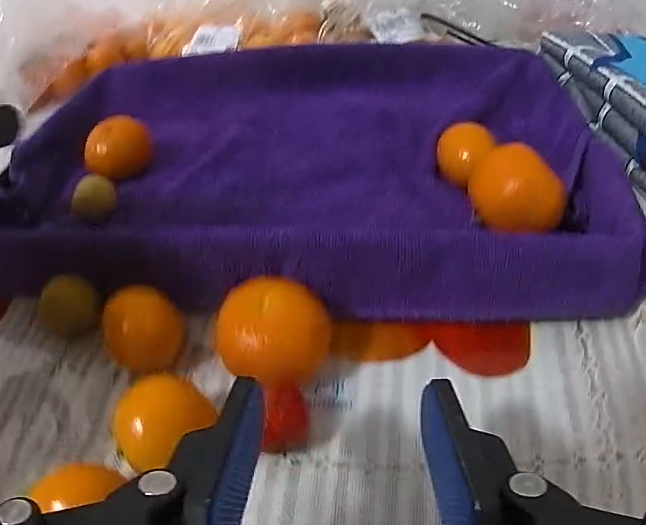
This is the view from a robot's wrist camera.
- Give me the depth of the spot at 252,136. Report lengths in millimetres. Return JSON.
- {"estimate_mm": 296}
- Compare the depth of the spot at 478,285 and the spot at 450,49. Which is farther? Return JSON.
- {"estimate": "spot at 450,49"}
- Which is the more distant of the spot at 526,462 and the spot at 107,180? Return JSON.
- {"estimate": "spot at 107,180"}
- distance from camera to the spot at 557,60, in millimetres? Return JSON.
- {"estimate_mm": 277}
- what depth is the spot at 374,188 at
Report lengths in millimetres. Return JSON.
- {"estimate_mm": 243}
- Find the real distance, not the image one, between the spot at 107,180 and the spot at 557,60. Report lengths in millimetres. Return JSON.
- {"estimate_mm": 288}
